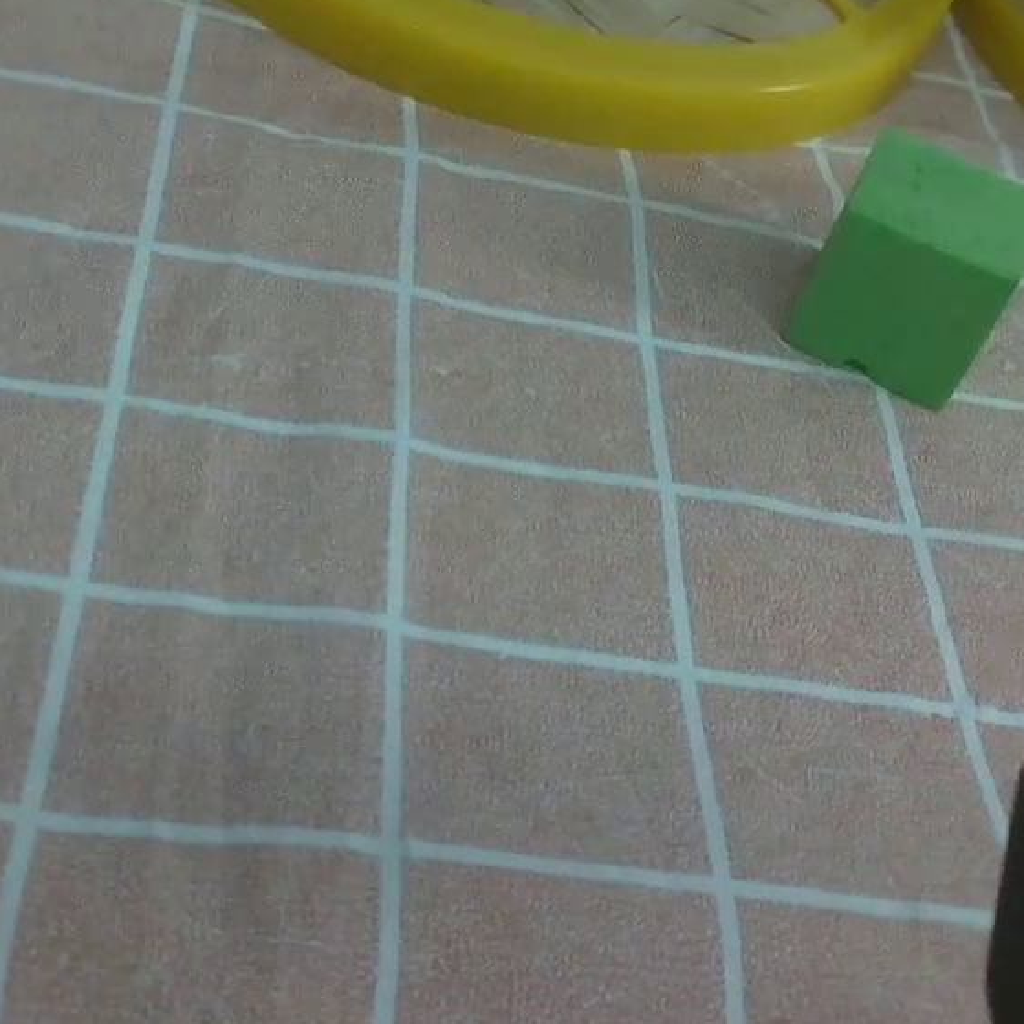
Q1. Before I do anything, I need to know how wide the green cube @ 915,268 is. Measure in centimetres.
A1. 3.6 centimetres

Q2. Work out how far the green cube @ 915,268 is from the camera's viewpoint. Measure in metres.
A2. 0.312 metres

